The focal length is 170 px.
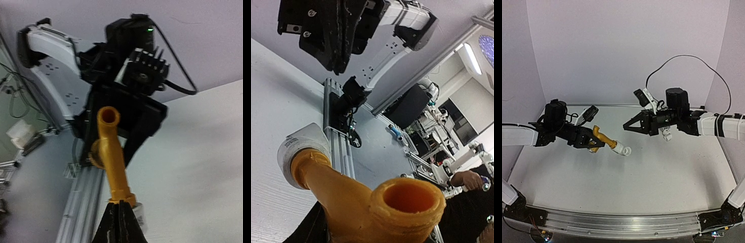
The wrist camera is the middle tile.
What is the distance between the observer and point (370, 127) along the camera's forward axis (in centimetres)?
76.9

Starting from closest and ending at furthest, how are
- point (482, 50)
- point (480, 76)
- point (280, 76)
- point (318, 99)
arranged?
1. point (280, 76)
2. point (318, 99)
3. point (482, 50)
4. point (480, 76)

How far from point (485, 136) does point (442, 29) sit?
4.511 meters

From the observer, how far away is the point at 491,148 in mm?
3825

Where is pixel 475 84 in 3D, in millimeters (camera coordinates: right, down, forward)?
(3429, -1194, 4973)

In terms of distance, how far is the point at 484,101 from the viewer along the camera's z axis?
452.0 cm

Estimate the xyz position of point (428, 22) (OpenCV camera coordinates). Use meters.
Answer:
(0.150, -0.258, 0.385)

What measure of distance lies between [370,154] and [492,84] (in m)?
4.858

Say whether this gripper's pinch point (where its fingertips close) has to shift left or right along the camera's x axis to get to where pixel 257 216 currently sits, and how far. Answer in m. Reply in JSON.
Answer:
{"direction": "left", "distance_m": 0.185}

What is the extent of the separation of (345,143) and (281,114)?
223 millimetres

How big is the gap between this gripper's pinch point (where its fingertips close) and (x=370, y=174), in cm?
46.2

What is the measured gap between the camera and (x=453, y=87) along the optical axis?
5.356 m

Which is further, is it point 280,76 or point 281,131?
point 280,76

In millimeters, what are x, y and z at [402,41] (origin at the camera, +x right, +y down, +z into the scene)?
(87, -225, 445)

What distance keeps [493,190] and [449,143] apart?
1.759m

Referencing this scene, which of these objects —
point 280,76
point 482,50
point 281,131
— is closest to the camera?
point 281,131

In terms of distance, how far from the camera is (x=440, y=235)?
24.37 inches

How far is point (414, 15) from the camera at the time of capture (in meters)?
0.345

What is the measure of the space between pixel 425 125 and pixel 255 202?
299.9 cm

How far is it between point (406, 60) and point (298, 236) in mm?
780

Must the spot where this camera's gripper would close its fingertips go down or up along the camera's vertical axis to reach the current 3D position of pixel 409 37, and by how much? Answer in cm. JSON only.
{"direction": "up", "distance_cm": 28.1}

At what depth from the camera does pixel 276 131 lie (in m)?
0.367

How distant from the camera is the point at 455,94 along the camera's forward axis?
5.392 metres

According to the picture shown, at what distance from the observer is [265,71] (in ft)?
1.497

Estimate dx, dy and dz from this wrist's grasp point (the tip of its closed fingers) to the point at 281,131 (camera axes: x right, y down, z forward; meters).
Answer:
(-0.215, -0.024, 0.285)

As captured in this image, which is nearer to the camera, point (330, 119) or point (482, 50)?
point (330, 119)

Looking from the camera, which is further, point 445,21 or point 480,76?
point 480,76
